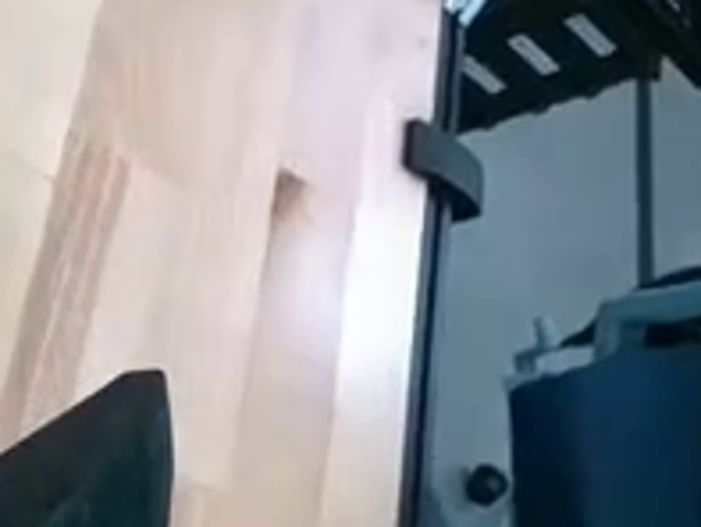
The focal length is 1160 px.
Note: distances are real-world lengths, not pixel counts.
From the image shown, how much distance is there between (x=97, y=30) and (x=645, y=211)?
2.226 meters

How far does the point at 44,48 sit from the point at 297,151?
0.120 m

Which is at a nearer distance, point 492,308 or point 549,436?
point 549,436

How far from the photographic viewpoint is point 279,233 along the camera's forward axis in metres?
0.445

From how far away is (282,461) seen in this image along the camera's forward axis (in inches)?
16.57

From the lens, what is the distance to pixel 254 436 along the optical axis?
41.3 centimetres

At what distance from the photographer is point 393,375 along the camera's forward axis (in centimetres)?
47.8

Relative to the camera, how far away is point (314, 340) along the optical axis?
0.446 metres

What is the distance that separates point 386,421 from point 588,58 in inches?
14.90

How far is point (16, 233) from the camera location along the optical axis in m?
0.354

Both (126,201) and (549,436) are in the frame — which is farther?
(549,436)

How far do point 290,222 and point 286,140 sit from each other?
0.034 metres

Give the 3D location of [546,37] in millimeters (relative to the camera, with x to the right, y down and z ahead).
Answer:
(127, -147, 745)

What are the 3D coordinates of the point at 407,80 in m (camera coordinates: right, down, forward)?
(0.026, -0.085, 0.533)

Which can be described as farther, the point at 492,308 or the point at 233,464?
the point at 492,308

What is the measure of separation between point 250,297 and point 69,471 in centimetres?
34.4

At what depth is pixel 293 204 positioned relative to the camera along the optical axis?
0.454 metres

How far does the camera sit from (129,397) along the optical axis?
10.0 cm

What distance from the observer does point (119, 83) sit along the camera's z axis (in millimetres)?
398

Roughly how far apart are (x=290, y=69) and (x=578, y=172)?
190.7 centimetres

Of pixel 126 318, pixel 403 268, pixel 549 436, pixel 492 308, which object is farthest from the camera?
pixel 492 308

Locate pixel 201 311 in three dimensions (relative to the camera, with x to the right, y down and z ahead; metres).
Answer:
(-0.052, 0.016, 0.406)

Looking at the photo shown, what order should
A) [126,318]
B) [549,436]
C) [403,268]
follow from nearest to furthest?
[126,318] < [403,268] < [549,436]
